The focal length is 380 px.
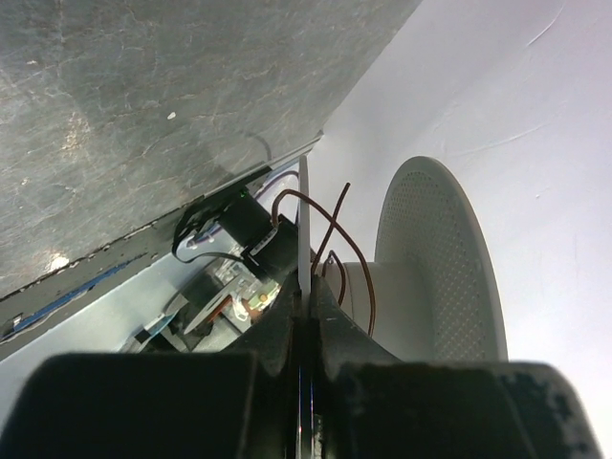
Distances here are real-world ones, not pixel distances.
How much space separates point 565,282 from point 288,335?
78.5 centimetres

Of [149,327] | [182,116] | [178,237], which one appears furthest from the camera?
[149,327]

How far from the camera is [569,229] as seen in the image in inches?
25.81

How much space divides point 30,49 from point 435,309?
0.195 metres

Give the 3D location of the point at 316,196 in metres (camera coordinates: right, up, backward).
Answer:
(0.009, 0.075, -0.829)

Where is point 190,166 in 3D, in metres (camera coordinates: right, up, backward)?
(-0.115, 0.060, -0.354)

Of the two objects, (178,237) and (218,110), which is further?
(178,237)

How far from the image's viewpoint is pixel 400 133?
69.3cm

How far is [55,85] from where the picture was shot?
16.2cm

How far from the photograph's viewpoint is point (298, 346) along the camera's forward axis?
0.081 meters

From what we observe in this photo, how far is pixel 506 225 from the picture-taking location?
27.39 inches

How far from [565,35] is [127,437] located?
70.6cm

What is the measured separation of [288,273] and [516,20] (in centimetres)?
50.2

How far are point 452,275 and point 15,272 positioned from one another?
0.905ft

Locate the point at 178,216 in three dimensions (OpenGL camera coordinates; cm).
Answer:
(-15.4, 1.6, -43.1)

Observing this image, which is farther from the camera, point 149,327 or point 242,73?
point 149,327

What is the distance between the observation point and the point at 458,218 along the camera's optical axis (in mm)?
148

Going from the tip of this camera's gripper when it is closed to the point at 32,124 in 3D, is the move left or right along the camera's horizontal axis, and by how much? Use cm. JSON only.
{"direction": "left", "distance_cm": 12.5}

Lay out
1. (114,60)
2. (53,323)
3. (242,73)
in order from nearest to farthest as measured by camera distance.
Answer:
(114,60), (242,73), (53,323)

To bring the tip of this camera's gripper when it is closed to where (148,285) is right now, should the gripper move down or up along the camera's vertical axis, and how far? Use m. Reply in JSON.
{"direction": "down", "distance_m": 0.065}

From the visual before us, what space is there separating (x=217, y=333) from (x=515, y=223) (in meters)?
4.273

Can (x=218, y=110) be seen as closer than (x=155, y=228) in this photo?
Yes

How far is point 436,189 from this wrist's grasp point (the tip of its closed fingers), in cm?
7.3

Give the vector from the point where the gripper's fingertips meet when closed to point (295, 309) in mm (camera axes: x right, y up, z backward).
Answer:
(-2, -2, 47)

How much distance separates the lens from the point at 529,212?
670mm

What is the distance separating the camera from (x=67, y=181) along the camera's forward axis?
0.220 m

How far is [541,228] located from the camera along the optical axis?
0.673m
